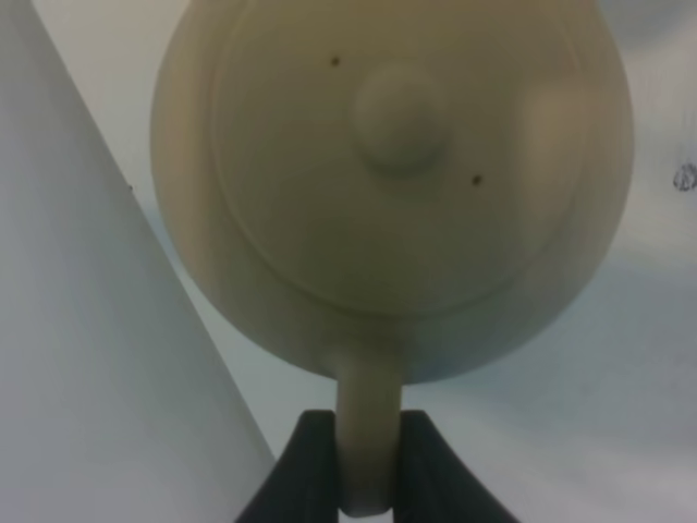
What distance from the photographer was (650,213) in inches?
7.92

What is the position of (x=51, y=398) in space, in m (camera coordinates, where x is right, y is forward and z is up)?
(-0.121, 0.273, -0.057)

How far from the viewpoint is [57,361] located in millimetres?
275

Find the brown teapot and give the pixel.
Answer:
[392, 185]

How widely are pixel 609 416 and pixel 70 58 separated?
242 millimetres

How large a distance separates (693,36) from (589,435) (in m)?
0.146

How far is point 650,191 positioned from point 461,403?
115 millimetres

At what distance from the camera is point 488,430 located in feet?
0.874

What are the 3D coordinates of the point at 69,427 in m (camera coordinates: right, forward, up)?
(-0.115, 0.275, -0.069)

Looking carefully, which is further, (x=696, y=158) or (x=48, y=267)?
(x=48, y=267)

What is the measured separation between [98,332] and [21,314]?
0.031 m

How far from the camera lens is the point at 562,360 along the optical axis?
0.238m

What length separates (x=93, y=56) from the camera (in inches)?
9.85

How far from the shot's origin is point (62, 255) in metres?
0.278

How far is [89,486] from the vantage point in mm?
278

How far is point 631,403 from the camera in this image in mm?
236

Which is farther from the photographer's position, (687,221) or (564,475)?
(564,475)
